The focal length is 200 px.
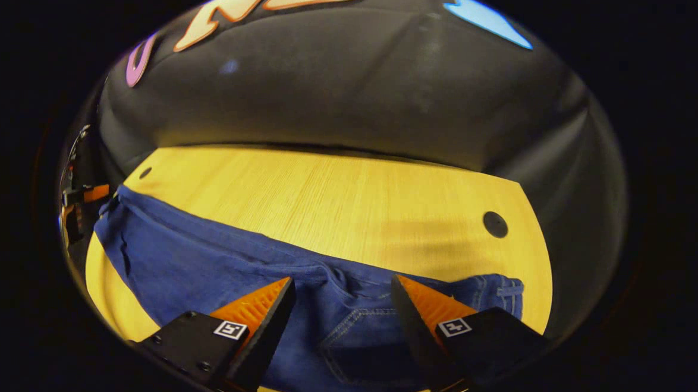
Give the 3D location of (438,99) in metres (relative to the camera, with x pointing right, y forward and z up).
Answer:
(0.142, 0.242, 0.174)

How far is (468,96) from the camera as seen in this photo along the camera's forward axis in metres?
0.223

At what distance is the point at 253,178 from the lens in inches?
11.28

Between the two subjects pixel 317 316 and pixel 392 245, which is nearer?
pixel 317 316

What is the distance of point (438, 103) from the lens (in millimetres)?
246

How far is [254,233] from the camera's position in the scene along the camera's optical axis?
0.215 metres

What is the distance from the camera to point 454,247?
0.208 m

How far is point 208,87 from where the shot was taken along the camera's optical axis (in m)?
0.236

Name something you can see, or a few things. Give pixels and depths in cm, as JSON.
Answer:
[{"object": "jeans", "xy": [230, 264], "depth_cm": 18.1}, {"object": "back pocket", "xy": [354, 335], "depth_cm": 13.2}, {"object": "table", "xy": [349, 193], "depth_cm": 26.8}]

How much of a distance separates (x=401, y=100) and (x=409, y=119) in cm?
3.9

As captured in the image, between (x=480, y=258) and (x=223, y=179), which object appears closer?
(x=480, y=258)

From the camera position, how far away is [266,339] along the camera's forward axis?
66 millimetres

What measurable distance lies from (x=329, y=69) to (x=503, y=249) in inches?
15.64

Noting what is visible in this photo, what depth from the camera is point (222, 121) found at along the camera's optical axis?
31.4cm

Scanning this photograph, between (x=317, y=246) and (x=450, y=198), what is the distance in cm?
21.3

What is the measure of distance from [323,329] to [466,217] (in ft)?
0.807

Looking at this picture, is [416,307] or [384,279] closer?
[416,307]

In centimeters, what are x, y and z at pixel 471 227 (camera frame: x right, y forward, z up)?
(17.5, 22.7, -4.9)
